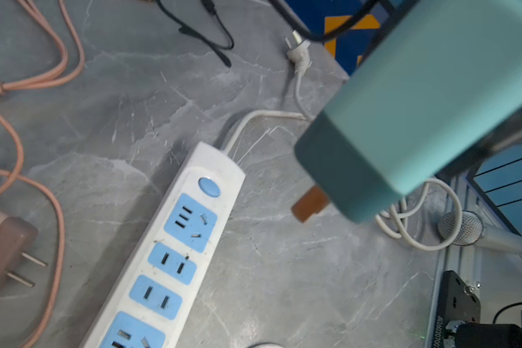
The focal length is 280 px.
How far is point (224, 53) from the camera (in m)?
0.329
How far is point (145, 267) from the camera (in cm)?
18.7
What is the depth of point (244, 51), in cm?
34.7
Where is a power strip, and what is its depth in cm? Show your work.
Position in the image: (139, 325)
Edge pixels: (122, 271), (192, 304)
Span in pixels = √((192 − 122)² + (304 − 271)²) = 77 px
Physical span ≈ 5.1 cm
Distance = focal length × physical span ÷ span in pixels = 280 × 5.1 ÷ 77 = 18.5 cm
